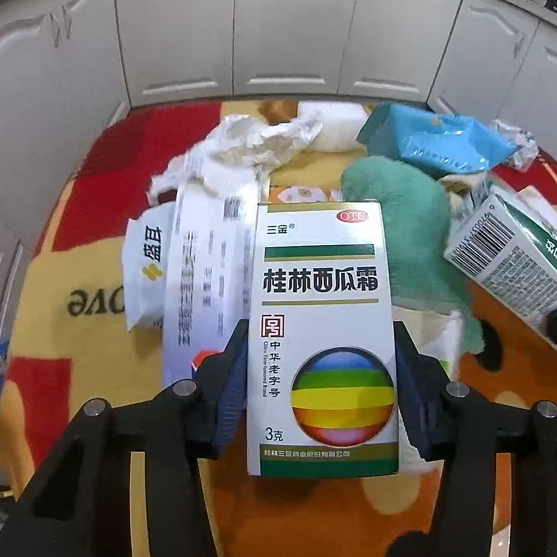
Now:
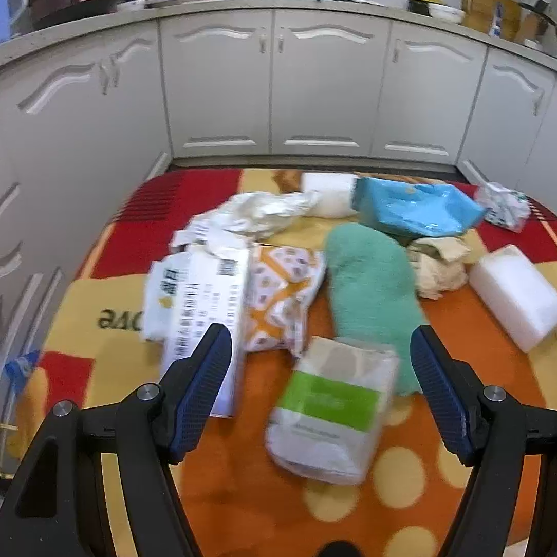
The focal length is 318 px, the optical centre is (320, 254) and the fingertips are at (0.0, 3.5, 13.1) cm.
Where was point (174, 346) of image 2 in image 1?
[177, 319]
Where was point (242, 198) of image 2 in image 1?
[237, 124]
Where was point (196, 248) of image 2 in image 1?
[189, 188]
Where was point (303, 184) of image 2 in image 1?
[296, 115]
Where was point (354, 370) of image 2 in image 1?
[413, 337]
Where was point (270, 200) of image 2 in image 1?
[267, 127]
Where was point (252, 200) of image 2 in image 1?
[249, 125]
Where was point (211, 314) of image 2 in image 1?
[220, 272]
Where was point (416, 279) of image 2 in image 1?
[453, 222]
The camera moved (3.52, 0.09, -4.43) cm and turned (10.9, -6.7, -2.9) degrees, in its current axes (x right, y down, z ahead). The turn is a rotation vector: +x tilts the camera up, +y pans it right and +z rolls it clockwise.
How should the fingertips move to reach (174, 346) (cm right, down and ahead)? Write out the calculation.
Match in image 1: (177, 319)
Lens distortion: too large to triangulate
Estimated depth: about 17.1 cm
Right of the camera: about -8.8 cm
Down from the camera: about 5.5 cm
From the fingertips = (right, down, depth) - fingertips = (-8.8, 5.5, 17.1) - (0.0, 3.5, 13.1) = (-8.8, 2.0, 4.0) cm
Is that point where the fingertips would close? no
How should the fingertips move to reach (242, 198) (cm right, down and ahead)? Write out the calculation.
Match in image 1: (237, 124)
Lens distortion: significant, but it mostly cancels in the depth
With the camera's turn undone = (237, 124) rotated by (-10.9, 6.7, 2.9) degrees = (284, 189)
Shift in x = 284 - 242 = 42 px
Pixels from centre = 284 - 320 = -36 px
Depth = (focal length * move right - pixels from centre * move ahead) / shift = (318 * 3.52 - (-36) * (-4.43)) / 42 = (1119.36 - 159.48) / 42 = 959.88 / 42 = 22.9 cm
Right of the camera: about -5.8 cm
Down from the camera: about -4.2 cm
From the fingertips = (right, down, depth) - fingertips = (-5.8, -4.2, 22.9) - (0.0, 3.5, 13.1) = (-5.8, -7.7, 9.8) cm
Is that point where the fingertips would close? no
